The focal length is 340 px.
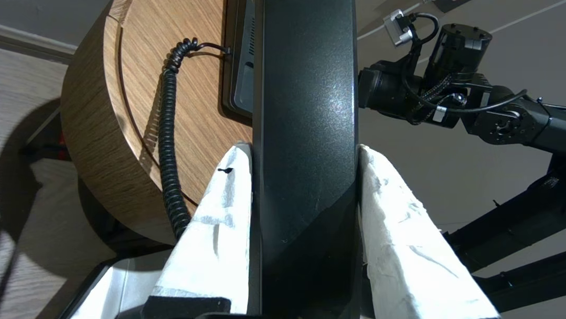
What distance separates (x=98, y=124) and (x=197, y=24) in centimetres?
19.0

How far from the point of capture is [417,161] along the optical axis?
3.550 ft

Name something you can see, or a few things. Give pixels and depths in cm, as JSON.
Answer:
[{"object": "phone handset", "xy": [304, 135], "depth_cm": 10.3}]

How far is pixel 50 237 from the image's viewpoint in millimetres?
781

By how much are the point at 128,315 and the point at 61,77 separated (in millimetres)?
658

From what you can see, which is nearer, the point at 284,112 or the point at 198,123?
the point at 284,112

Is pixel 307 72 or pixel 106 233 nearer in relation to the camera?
pixel 307 72

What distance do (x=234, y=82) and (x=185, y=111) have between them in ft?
0.24

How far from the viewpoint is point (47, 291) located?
0.75 meters

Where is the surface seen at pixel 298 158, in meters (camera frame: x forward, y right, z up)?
(0.102, 0.005, 0.000)

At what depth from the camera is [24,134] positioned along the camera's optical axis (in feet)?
2.62

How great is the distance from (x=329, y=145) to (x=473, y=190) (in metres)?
0.99

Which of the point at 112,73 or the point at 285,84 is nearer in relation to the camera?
the point at 285,84

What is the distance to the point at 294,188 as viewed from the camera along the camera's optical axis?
10.1cm

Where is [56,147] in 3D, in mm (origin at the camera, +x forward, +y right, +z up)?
(815, -551, 28)

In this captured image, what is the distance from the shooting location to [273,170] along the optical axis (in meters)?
0.10

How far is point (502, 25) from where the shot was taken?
3.179ft

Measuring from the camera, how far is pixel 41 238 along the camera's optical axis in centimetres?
76.7
